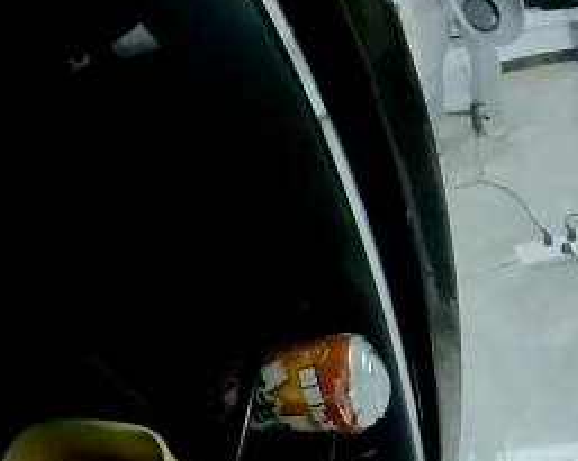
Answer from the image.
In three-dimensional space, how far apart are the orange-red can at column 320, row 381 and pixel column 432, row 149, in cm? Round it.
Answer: 16 centimeters.
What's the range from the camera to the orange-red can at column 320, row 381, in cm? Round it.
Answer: 19 centimeters.
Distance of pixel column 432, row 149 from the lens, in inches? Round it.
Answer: 8 inches.
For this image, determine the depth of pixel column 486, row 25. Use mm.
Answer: 1642 millimeters.
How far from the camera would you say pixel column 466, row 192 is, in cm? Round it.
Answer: 151 centimeters.
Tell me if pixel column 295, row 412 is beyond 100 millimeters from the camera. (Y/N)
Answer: Y.
